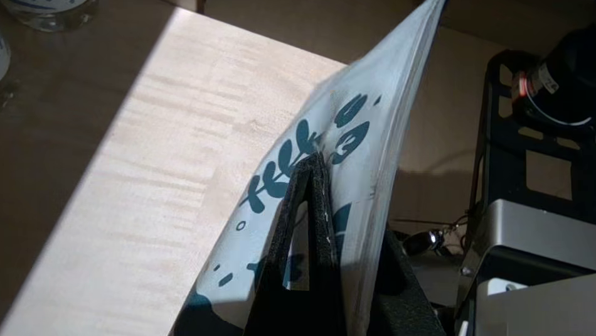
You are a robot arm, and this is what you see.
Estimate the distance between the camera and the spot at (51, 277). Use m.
~0.23m
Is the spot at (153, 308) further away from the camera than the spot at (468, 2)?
no
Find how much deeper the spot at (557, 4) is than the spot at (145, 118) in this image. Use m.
~1.04m
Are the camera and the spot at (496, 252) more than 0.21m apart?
yes
